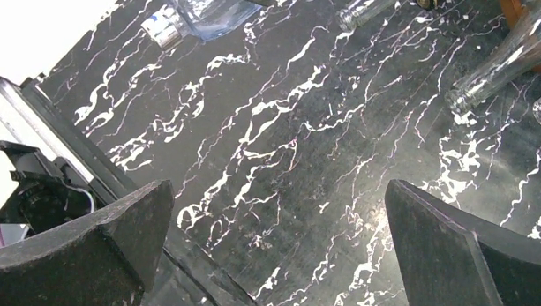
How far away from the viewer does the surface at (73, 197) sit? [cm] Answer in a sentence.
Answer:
The depth of the surface at (73, 197) is 49.2 cm.
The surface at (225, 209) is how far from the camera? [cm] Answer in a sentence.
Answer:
The surface at (225, 209) has a depth from the camera of 48.7 cm.
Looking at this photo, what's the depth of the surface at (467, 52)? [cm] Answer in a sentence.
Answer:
Measured from the camera, the surface at (467, 52) is 47.2 cm away.
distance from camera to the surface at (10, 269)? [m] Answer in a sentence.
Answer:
The depth of the surface at (10, 269) is 0.066 m.
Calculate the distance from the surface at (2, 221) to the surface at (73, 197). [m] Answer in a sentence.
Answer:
The real-world distance between the surface at (2, 221) and the surface at (73, 197) is approximately 0.091 m.
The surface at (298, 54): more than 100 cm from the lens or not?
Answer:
no
